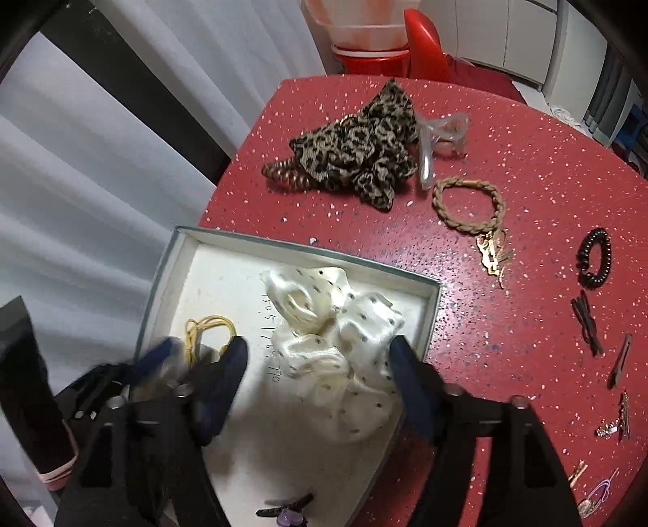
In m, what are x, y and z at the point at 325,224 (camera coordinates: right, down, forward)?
(0.006, -0.039, 0.185)

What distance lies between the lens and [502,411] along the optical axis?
0.062 metres

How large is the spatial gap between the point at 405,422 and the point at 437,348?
52mm

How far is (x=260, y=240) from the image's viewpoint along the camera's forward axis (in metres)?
0.160

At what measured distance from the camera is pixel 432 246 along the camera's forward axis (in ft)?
0.517

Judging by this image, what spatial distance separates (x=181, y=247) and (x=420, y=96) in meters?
0.287

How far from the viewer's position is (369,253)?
6.64 inches

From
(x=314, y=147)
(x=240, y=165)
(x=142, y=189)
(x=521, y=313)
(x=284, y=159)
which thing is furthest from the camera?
(x=142, y=189)

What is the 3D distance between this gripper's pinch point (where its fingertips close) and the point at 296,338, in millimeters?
15

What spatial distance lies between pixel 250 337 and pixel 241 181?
152mm

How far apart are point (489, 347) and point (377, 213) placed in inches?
4.85

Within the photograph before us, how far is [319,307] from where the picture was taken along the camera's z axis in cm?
13.0

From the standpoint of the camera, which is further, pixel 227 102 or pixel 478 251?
pixel 227 102

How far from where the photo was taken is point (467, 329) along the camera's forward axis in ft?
0.448

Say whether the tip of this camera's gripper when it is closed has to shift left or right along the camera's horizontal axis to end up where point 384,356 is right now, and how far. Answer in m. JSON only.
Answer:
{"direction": "right", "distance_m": 0.033}

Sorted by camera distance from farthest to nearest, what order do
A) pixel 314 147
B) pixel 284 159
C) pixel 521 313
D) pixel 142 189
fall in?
pixel 142 189 > pixel 284 159 > pixel 314 147 > pixel 521 313

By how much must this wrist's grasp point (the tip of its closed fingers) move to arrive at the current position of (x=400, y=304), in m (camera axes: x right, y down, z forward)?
(0.051, -0.020, 0.021)

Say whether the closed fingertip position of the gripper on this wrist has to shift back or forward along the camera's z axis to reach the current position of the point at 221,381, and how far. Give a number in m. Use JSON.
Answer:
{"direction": "back", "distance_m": 0.049}

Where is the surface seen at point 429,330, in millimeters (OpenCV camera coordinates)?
(57, 27, 117)

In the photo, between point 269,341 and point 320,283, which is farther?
point 269,341

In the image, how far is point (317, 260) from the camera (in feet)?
0.502

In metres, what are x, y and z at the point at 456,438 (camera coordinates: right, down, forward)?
(0.041, 0.047, 0.053)

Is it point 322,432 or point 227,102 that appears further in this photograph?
point 227,102

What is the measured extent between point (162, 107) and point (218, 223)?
13.59 inches

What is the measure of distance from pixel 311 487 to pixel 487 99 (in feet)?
1.316

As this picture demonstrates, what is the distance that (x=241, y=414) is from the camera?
159mm

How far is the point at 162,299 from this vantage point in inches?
7.74
